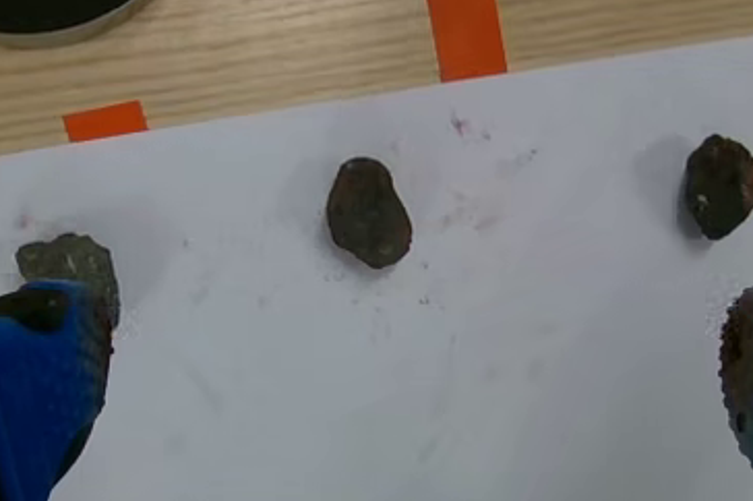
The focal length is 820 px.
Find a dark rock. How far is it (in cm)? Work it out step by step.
Pixel: (367, 214)
Edge pixels: (344, 165), (386, 266)
Apparent span = √((386 - 344)² + (266 - 165)²) = 109 px
Physical span ≈ 2.9 cm
Distance from the camera = focal length × physical span / apparent span = 820 × 2.9 / 109 = 21.8 cm
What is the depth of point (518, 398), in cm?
23.9
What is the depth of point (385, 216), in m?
0.209
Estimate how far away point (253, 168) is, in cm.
21.9
